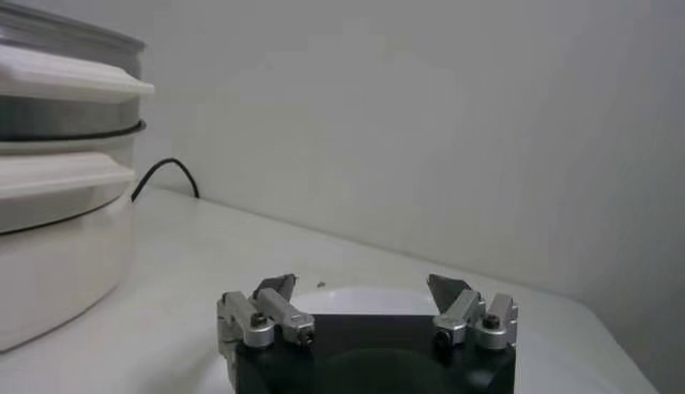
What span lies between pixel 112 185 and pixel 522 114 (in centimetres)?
45.9

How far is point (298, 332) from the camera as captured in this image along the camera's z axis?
0.140m

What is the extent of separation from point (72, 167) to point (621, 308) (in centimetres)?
62.6

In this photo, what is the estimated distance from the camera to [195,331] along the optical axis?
29.2cm

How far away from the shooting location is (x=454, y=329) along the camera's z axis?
0.146 metres

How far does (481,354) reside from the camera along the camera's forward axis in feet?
0.459

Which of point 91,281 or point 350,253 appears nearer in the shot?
point 91,281

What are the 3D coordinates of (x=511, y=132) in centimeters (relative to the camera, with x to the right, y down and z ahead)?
(21.6, -8.7, 45.8)

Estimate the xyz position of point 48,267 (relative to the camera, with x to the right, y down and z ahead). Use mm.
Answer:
(-205, 47, 239)

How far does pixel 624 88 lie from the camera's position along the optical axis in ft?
1.364

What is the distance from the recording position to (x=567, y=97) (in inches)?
17.04

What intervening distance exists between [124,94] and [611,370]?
1.598 ft

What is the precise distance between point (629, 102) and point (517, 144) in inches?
5.14

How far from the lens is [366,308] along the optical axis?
1.140 feet

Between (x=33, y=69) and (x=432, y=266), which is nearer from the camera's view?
(x=33, y=69)

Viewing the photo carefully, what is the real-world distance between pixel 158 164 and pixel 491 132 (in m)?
0.478

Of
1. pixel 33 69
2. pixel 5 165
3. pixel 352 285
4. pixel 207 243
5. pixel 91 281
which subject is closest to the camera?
pixel 33 69

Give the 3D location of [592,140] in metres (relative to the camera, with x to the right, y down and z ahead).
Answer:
(0.309, -0.072, 0.436)

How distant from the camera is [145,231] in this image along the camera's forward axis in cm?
44.9

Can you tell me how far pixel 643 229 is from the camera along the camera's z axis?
44.4 centimetres

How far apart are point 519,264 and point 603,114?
22.0cm

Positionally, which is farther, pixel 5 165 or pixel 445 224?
pixel 445 224

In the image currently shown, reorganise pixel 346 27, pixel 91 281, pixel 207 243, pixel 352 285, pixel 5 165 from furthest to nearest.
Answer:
pixel 346 27, pixel 207 243, pixel 352 285, pixel 91 281, pixel 5 165
